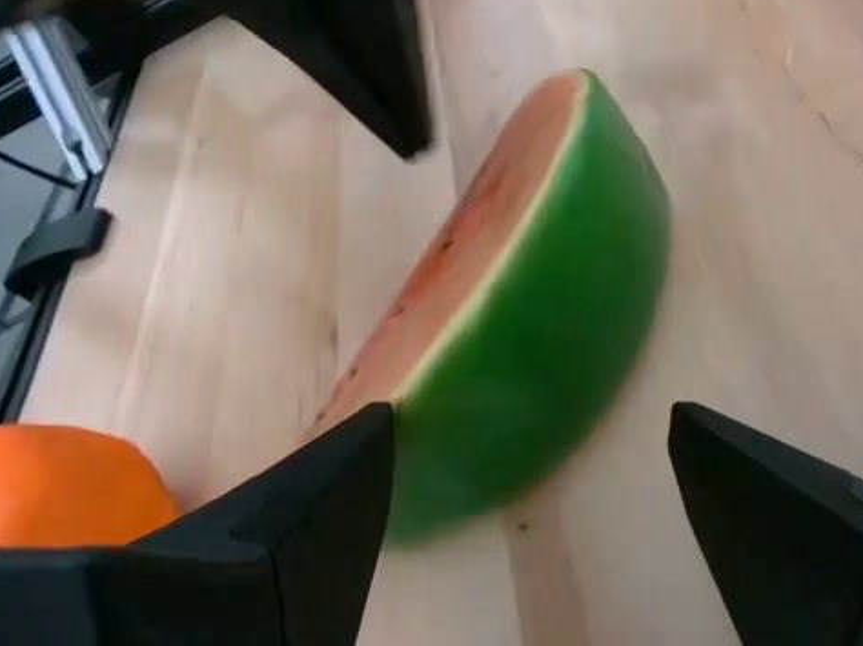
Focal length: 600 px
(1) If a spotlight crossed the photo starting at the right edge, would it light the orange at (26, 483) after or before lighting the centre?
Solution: after
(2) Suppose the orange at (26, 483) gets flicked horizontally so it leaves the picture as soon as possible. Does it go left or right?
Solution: left
